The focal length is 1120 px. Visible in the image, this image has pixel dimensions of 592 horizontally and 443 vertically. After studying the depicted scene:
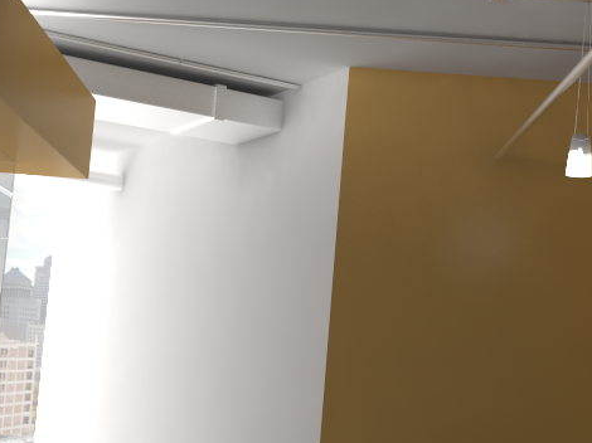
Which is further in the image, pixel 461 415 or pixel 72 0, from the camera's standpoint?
pixel 461 415

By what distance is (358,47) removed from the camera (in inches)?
369

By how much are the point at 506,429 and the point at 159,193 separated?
5639 mm

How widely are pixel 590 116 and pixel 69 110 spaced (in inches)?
176

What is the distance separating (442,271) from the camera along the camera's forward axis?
974 centimetres

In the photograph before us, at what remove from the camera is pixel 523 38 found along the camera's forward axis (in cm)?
884

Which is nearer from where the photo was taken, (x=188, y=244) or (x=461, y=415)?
(x=461, y=415)

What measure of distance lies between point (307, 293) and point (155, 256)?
3.73 meters

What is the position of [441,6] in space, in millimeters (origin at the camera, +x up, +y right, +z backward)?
(1549, 1047, -8252)

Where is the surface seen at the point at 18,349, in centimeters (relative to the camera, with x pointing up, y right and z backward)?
(-190, -414, -1638)

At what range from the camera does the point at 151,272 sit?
43.8 ft

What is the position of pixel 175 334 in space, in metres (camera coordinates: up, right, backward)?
(-1.27, -1.36, -12.50)

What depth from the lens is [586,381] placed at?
9.60m

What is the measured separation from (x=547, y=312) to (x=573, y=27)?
252 cm

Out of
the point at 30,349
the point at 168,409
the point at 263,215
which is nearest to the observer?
the point at 263,215

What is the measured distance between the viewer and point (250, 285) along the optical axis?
36.3 feet

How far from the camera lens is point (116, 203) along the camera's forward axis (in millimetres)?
14751

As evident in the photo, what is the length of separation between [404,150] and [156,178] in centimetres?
458

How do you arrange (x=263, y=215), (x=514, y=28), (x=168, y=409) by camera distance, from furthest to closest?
(x=168, y=409) > (x=263, y=215) > (x=514, y=28)

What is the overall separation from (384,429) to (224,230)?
10.3 feet

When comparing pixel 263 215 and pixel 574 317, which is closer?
pixel 574 317

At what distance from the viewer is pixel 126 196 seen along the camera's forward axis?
14.5 meters

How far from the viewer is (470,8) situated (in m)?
8.23
